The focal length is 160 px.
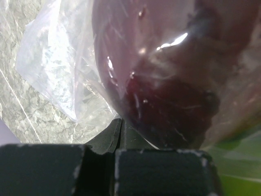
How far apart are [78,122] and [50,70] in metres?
0.066

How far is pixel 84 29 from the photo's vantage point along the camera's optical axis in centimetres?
12.8

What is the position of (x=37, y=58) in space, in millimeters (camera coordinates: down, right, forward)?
(-43, -98, 168)

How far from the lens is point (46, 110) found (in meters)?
0.207

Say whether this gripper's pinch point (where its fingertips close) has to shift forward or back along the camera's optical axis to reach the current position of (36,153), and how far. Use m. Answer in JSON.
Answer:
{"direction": "back", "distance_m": 0.117}

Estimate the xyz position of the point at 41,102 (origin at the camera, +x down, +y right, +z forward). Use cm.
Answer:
(0.5, -11.4, 20.4)

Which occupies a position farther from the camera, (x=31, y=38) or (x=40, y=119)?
(x=40, y=119)

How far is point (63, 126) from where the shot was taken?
20.9cm

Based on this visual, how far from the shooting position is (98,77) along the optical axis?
5.70 inches

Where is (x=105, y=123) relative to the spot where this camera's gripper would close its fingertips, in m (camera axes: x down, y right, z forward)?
(0.009, -0.020, 0.020)

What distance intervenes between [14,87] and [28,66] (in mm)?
60

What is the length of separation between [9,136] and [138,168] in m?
0.380

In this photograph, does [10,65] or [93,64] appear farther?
[10,65]

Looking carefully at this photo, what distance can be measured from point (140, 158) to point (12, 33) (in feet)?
0.659

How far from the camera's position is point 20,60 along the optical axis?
0.595 ft

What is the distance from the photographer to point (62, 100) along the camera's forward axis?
0.183m

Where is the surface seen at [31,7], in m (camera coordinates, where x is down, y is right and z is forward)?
(-0.081, -0.087, 0.140)

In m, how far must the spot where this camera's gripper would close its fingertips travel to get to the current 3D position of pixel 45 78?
0.101

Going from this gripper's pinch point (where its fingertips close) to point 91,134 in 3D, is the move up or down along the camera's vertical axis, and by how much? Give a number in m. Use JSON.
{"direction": "down", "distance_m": 0.024}

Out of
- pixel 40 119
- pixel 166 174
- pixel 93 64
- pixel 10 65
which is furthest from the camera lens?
pixel 40 119

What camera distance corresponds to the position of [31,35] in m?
0.156

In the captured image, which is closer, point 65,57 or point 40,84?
point 65,57

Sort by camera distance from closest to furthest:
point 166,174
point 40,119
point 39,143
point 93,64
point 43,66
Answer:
point 166,174, point 93,64, point 43,66, point 40,119, point 39,143

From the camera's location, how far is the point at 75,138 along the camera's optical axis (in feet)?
0.687

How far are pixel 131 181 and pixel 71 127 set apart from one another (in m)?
0.188

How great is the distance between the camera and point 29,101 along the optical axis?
0.703 ft

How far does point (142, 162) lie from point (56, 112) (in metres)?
0.192
